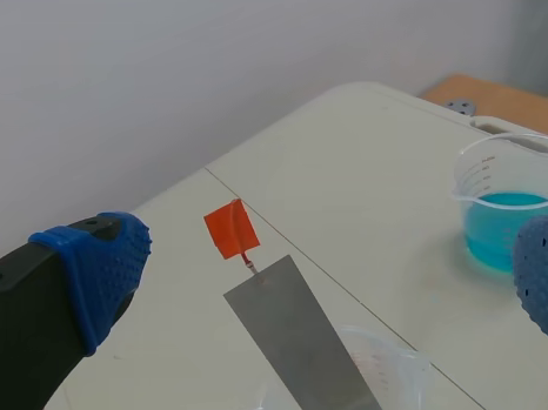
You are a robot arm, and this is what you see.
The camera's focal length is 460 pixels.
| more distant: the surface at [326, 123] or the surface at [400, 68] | The surface at [400, 68] |
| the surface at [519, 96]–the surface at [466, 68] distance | 15.2 centimetres |
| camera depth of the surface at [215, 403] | 36.9 centimetres |
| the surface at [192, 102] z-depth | 73.3 centimetres |
